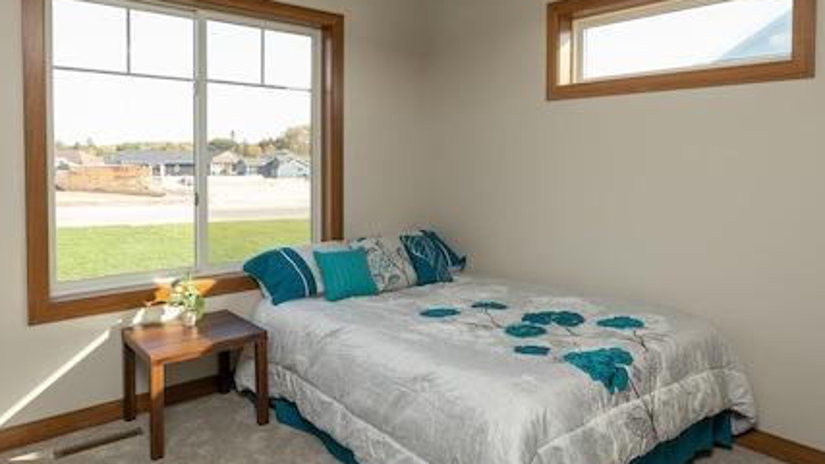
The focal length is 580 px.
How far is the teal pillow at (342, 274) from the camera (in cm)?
322.9
